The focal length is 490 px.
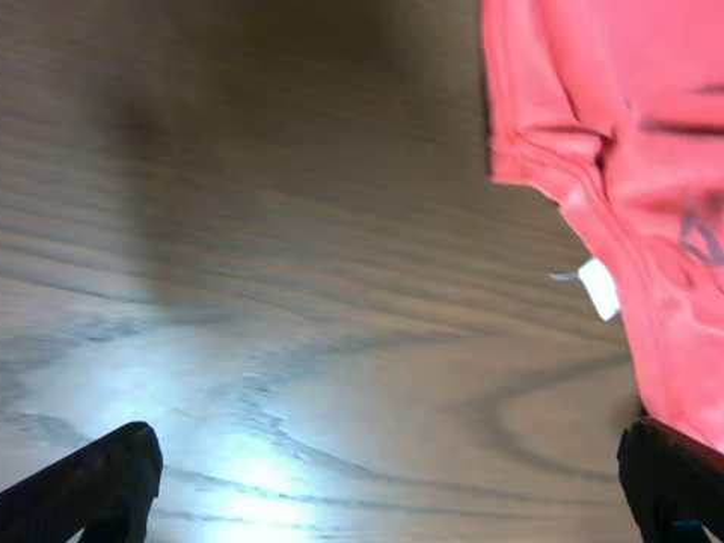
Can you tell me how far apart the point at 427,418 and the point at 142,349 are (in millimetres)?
127

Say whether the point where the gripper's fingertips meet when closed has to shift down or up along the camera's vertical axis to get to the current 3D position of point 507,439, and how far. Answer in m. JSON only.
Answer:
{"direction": "down", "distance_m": 0.051}

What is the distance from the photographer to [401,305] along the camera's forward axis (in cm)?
21.8

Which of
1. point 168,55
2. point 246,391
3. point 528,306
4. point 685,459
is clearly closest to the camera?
point 685,459

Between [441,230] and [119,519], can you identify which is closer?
[119,519]

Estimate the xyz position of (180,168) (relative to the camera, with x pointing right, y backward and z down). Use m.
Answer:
(-0.068, -0.187, -0.039)

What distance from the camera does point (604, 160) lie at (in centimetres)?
23.8

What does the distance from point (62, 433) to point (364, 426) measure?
11.7cm

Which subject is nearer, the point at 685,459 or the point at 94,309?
the point at 685,459

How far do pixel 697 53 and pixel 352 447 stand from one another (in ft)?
0.873

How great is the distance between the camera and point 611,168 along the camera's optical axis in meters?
0.239

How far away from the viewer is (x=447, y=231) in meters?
0.220

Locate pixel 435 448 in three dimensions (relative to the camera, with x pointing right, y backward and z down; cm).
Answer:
(3.5, -23.2, 8.5)

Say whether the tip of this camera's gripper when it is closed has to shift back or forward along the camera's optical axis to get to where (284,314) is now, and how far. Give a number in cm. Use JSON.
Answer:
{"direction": "forward", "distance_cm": 10.9}

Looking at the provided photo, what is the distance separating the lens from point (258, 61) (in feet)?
0.622

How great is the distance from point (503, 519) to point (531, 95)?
212 millimetres

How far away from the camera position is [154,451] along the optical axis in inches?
3.83

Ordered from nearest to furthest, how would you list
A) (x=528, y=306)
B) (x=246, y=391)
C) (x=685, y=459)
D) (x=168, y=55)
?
(x=685, y=459) → (x=168, y=55) → (x=246, y=391) → (x=528, y=306)

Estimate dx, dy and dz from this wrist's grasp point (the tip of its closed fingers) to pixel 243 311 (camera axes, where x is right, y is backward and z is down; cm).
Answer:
(-5.2, -10.5, -1.8)

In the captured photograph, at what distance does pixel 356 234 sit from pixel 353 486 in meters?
0.114

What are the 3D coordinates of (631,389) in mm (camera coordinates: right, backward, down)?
(149, -262, 66)

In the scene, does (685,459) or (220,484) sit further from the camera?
(220,484)

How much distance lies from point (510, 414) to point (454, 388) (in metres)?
0.036

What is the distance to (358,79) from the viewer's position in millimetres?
200

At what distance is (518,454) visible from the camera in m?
0.246

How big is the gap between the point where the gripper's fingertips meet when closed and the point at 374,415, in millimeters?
130

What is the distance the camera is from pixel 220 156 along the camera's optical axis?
0.624ft
